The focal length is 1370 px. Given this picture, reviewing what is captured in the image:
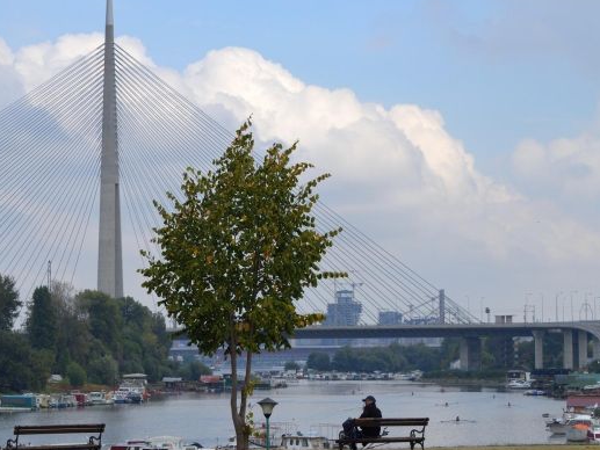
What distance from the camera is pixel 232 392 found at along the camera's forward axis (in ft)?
115

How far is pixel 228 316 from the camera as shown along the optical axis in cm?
3370

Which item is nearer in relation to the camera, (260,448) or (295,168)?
(295,168)

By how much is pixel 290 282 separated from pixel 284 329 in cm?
135

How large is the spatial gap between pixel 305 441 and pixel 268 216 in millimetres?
32924

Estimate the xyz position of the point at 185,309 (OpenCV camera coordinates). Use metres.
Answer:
(-2.83, 2.08, 33.68)

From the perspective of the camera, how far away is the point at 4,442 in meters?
75.8

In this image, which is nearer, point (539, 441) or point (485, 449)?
point (485, 449)

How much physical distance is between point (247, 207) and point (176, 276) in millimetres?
2459

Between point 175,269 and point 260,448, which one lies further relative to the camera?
point 260,448

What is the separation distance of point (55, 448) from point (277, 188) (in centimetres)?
829

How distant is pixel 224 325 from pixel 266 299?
141 cm

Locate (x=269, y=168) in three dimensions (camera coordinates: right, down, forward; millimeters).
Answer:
(-752, -1401, 34100)

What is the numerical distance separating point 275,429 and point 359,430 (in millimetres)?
43778

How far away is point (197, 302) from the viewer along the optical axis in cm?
3354

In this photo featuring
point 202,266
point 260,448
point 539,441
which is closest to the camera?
point 202,266

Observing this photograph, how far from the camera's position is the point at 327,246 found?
34.8 meters

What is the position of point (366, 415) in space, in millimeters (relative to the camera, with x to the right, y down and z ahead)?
(1568, 4535, 32628)

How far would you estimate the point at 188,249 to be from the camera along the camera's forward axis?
1319 inches

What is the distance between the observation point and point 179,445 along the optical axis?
2497 inches

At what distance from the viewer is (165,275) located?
3397cm

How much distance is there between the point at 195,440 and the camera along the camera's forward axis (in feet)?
260

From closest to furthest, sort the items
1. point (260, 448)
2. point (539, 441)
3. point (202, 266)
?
point (202, 266), point (260, 448), point (539, 441)
